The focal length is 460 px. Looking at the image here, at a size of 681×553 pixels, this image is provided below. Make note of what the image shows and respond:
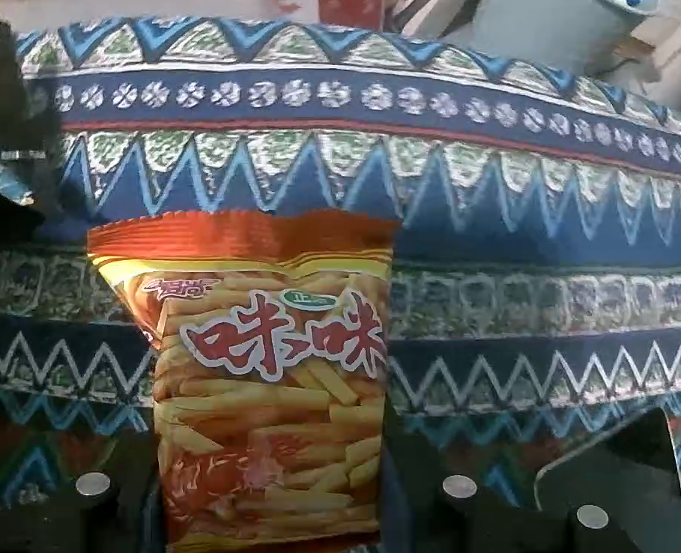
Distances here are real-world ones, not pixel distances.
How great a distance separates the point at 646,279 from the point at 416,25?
56.7 centimetres

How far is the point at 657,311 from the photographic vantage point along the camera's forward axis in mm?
182

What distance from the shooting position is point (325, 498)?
8.5cm

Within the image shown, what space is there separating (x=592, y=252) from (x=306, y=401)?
16.1cm

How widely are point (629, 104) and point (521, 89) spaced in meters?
0.073

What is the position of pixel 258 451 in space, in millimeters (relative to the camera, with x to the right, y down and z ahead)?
(-15, 33, 82)

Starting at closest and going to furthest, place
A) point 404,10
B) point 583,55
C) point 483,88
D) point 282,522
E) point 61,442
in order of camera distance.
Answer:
point 282,522, point 61,442, point 483,88, point 583,55, point 404,10

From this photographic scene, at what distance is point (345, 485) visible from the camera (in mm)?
87

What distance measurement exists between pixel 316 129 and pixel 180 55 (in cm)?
6.4

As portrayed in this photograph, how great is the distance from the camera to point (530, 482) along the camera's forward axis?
164mm

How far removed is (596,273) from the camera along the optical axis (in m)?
0.186

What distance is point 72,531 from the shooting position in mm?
56

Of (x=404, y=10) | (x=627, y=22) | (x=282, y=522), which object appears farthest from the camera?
(x=404, y=10)

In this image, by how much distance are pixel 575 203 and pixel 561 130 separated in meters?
0.033

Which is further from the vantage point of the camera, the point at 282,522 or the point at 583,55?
the point at 583,55

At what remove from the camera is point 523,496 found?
162 millimetres

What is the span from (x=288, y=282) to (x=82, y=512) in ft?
0.206

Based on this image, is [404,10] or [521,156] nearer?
[521,156]

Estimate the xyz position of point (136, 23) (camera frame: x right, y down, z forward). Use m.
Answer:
(-0.084, -0.110, 0.164)

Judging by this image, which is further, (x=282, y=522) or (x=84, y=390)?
(x=84, y=390)

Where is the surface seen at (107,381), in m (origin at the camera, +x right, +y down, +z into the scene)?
(-0.085, 0.039, 0.152)

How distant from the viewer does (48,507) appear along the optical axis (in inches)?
2.40

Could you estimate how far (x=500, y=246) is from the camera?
0.596ft
